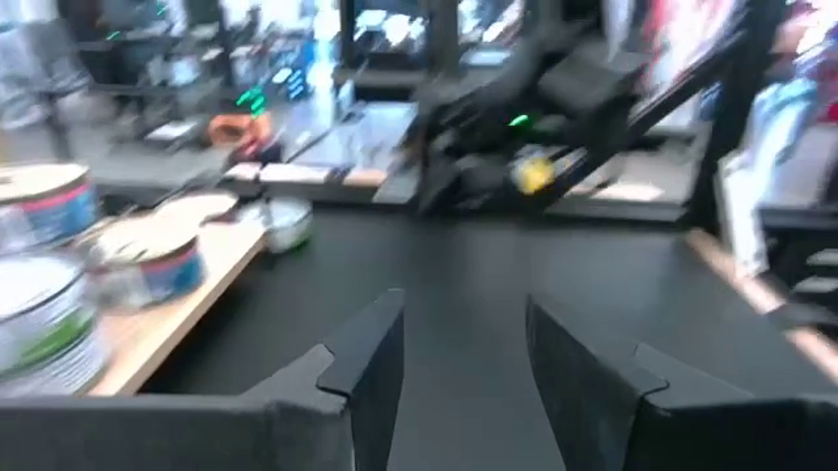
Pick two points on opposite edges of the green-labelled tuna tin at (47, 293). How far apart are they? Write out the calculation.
Real span ≈ 5.3 cm
Edge pixels: (47, 255), (47, 359)
Apparent span = 359 - 255 = 104 px
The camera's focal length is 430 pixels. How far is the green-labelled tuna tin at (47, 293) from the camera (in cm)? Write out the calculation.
Distance from the camera = focal length * real span / apparent span = 430 * 5.3 / 104 = 21.9 cm
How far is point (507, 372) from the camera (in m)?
0.328
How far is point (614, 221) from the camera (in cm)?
58.7
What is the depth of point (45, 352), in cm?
21.4
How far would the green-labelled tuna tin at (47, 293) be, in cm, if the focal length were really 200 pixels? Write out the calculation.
Distance from the camera = focal length * real span / apparent span = 200 * 5.3 / 104 = 10.2 cm
